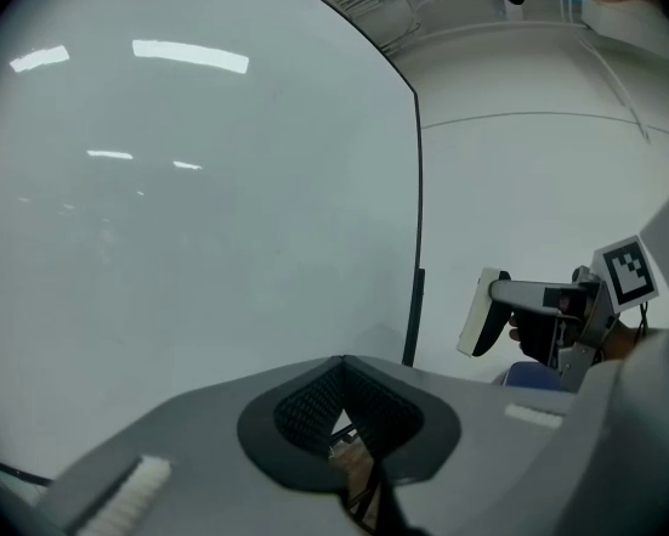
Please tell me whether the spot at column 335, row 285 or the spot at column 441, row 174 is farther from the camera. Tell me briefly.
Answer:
The spot at column 441, row 174.
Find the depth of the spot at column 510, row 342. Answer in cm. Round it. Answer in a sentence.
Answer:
I'd estimate 61 centimeters.
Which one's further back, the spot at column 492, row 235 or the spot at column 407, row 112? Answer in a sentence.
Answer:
I think the spot at column 492, row 235.
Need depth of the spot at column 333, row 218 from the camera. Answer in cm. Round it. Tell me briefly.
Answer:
Depth: 23 centimeters.
